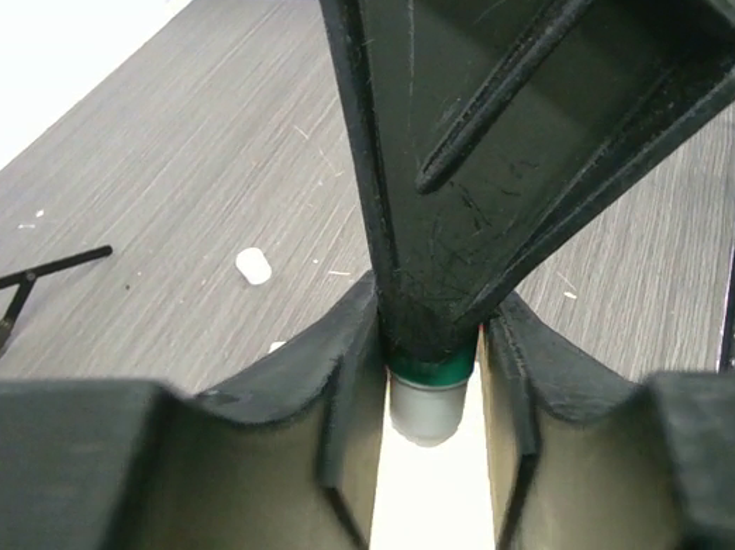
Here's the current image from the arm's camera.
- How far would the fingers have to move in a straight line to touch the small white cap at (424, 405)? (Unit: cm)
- It's 3 cm.
